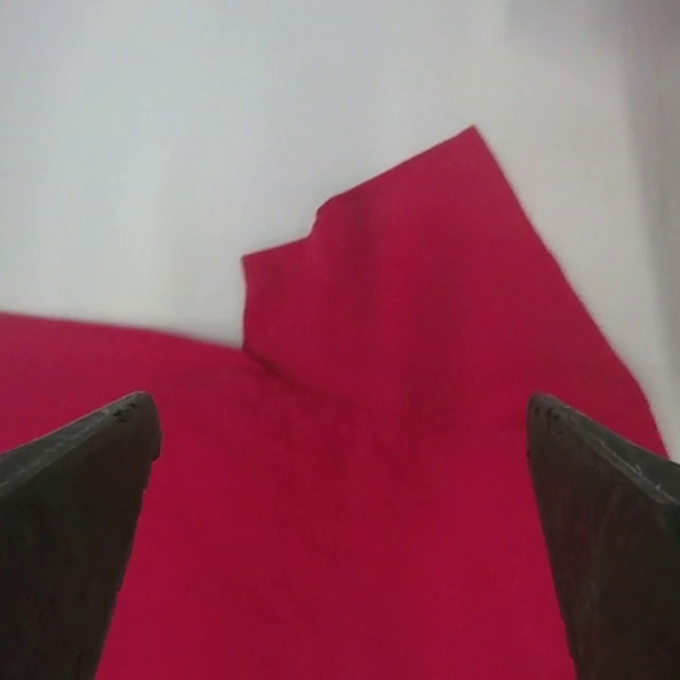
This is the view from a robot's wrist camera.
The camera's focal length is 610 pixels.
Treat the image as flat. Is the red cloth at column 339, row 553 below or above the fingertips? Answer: below
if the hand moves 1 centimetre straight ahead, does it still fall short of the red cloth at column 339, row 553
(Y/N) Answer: Y
